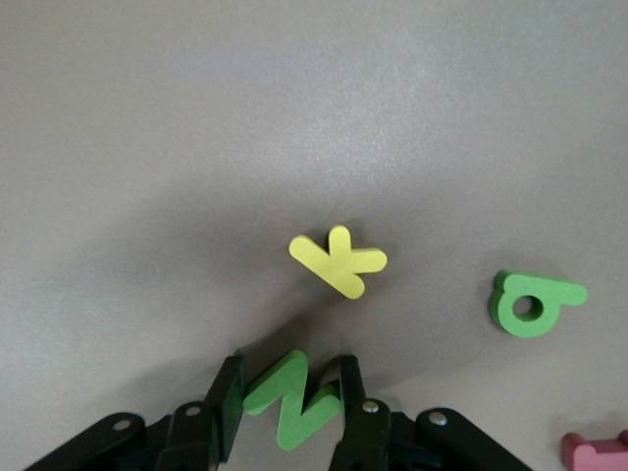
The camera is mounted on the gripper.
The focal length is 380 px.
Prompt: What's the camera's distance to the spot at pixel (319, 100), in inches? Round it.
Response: 6

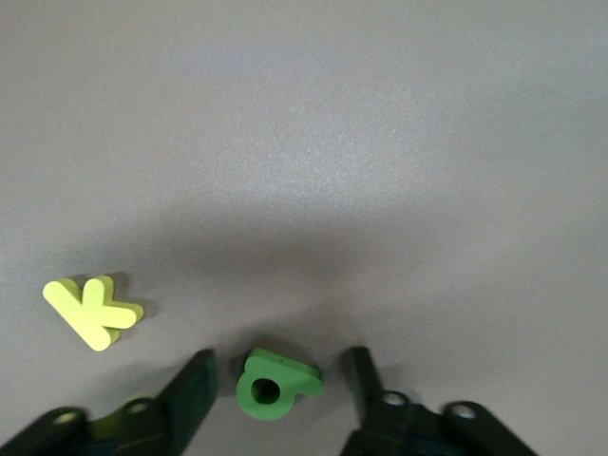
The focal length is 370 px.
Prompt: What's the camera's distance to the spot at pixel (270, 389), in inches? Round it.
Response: 6

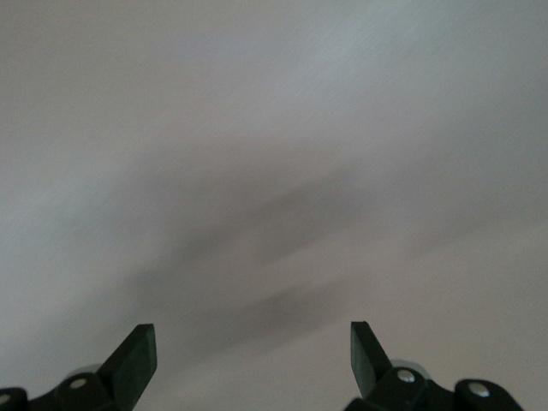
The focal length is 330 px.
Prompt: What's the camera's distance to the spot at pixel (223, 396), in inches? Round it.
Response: 10

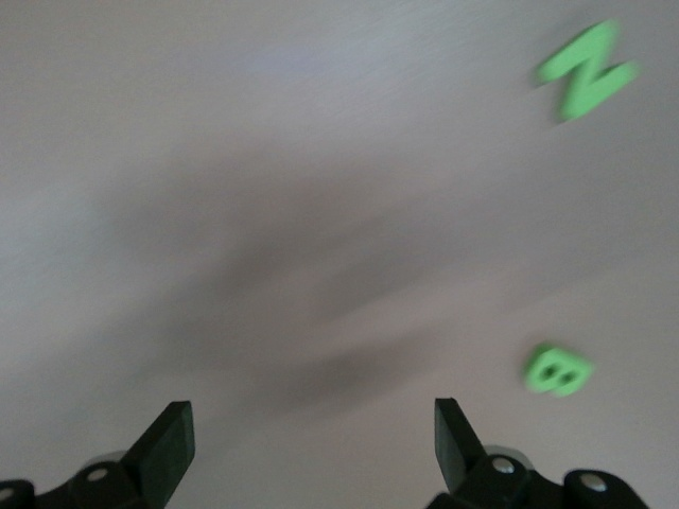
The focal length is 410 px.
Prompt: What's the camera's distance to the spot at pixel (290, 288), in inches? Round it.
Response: 8

